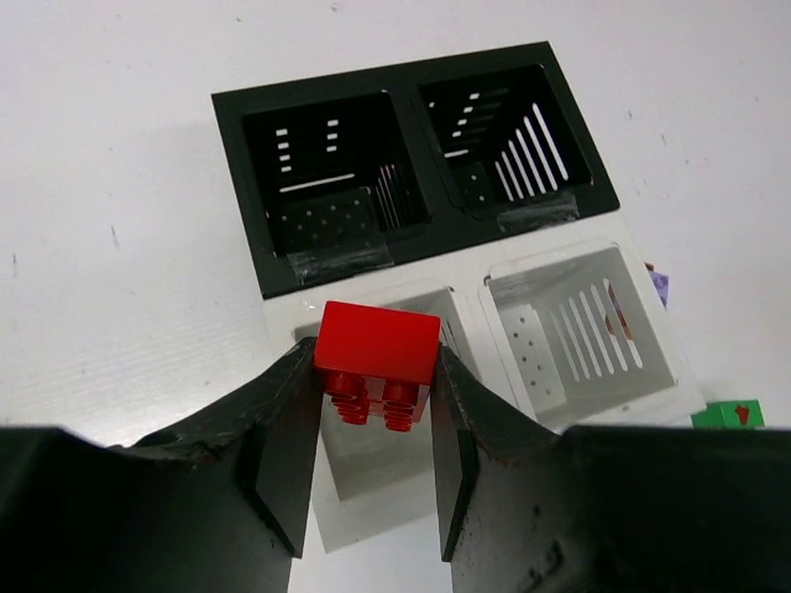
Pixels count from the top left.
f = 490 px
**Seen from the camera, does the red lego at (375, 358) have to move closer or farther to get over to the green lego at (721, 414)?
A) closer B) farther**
B) farther

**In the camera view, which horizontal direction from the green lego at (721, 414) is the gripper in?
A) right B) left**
B) left

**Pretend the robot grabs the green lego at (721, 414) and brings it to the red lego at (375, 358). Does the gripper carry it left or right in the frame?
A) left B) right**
A) left

